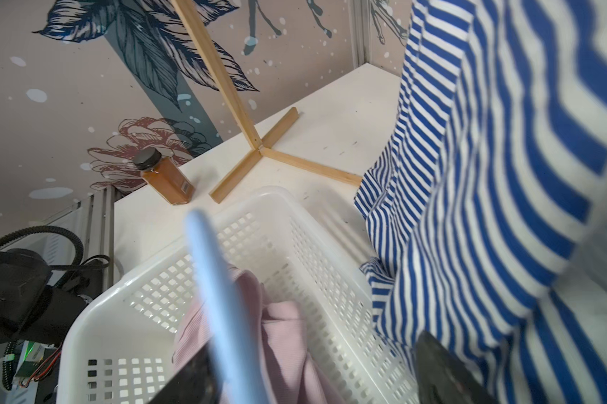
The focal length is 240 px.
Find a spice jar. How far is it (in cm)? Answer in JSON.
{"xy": [162, 174], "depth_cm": 42.5}
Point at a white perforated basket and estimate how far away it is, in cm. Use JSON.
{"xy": [116, 366], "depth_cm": 23.3}
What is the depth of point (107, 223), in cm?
49.6
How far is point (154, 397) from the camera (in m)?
0.07
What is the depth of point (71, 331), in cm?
23.8
